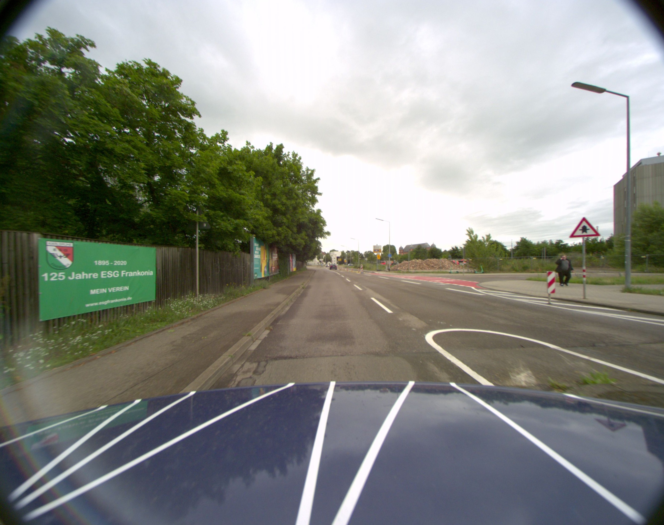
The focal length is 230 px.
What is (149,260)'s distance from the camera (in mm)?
6465

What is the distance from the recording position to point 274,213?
15.8m

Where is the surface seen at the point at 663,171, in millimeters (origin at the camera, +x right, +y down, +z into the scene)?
(75285, -21301, 53165)

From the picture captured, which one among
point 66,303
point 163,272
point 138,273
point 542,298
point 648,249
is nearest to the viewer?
point 66,303

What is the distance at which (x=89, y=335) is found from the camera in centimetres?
451

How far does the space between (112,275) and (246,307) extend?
12.5 ft

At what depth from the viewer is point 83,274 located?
16.0 ft

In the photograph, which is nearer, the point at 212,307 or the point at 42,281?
the point at 42,281

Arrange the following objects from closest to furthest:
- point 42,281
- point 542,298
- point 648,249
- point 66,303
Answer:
point 42,281
point 66,303
point 542,298
point 648,249

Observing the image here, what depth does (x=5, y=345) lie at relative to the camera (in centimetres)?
375

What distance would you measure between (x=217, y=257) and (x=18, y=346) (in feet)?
20.5

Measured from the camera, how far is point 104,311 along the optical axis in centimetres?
529

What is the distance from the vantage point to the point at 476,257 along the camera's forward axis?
3232 cm

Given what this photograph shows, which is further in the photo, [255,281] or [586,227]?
[255,281]

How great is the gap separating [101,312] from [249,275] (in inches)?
317

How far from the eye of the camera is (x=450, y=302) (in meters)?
10.6

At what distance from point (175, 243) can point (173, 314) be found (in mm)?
2608

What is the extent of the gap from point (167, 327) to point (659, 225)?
1923 inches

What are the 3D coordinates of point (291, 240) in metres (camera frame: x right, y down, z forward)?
(-3.01, -1.81, 16.82)

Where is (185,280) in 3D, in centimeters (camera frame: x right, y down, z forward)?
(-505, 51, 797)

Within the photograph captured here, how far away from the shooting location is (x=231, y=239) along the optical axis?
8482 millimetres

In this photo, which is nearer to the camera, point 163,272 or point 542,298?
point 163,272

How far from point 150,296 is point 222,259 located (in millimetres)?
3869
